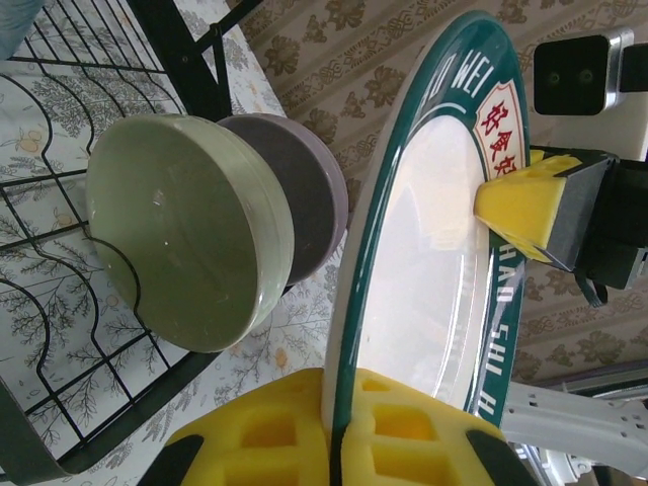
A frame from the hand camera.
is the camera less than 10cm away from the spot at column 490, row 72
Write 1 for yes and 0 for no.
Answer:
0
Estimate the true distance between the spot at column 254, row 208 and the spot at column 444, row 153. (Unit: cm) Use a full sentence.
Answer:
Measured point to point, the spot at column 254, row 208 and the spot at column 444, row 153 are 10.2cm apart.
Say the depth of the spot at column 181, row 55. (Unit: cm) Use a full sentence.
Answer:
The estimated depth of the spot at column 181, row 55 from the camera is 39.6cm.
More than 30cm between the camera and the spot at column 354, row 192? Write 1 for yes and 0 for no.
Answer:
1
